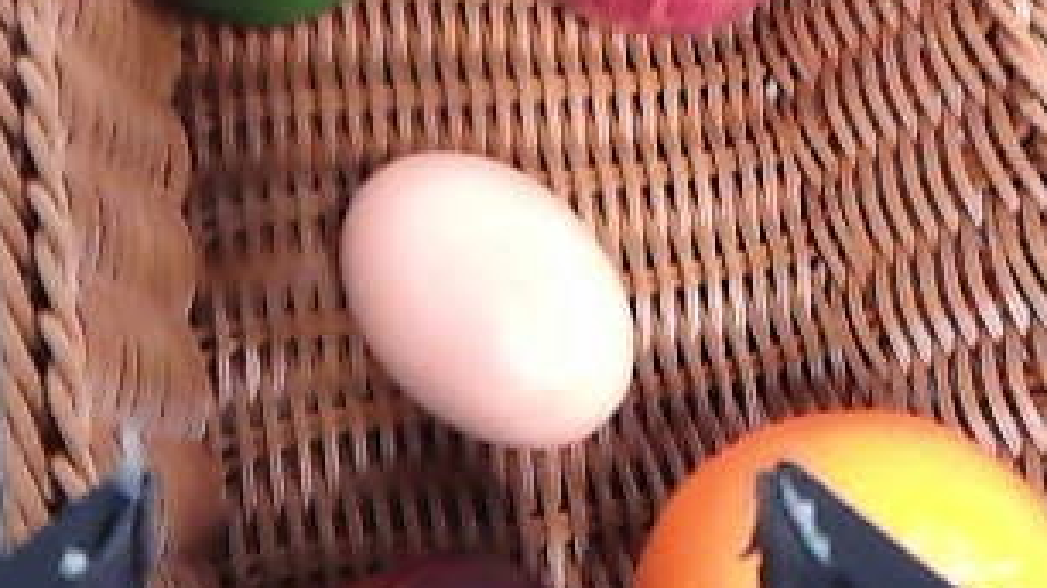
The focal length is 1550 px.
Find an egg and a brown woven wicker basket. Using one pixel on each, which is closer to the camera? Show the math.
Egg: at (484, 295), depth ≈ 26.5 cm
Brown woven wicker basket: at (857, 203), depth ≈ 32.0 cm
Comparison: 26.5 < 32.0
Closer: egg
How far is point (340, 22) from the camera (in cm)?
32.3
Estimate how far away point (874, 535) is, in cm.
11.3
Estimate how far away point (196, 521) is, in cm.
26.7
